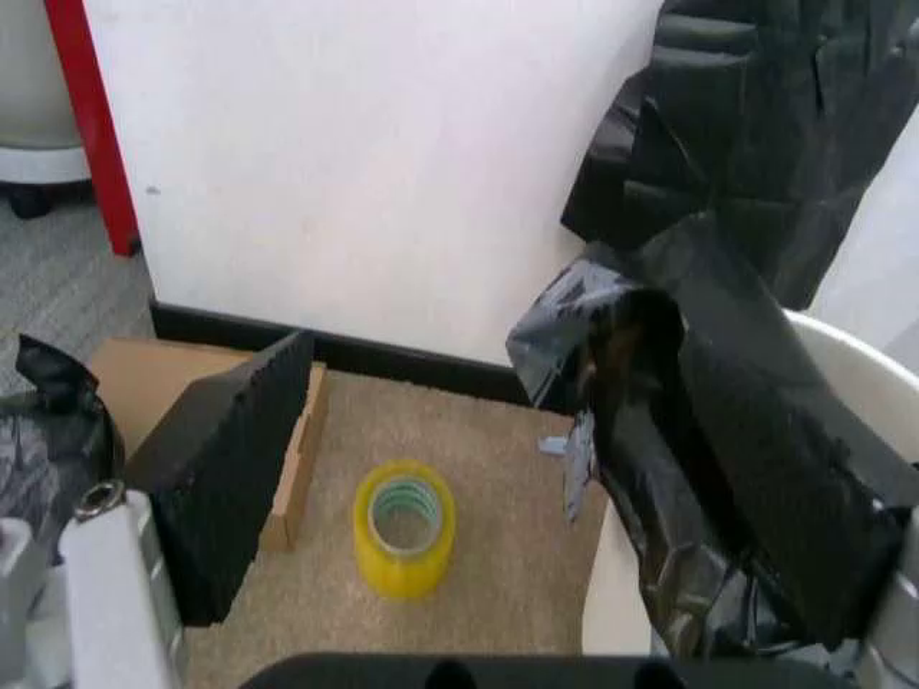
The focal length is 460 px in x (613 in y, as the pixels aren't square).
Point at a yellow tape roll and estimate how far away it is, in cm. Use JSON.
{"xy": [397, 573], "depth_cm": 50.5}
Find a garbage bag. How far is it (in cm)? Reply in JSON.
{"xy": [764, 115], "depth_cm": 46.2}
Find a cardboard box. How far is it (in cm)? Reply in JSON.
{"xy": [141, 373], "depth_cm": 58.5}
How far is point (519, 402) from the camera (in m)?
0.719
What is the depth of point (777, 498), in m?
0.090
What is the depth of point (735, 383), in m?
0.102
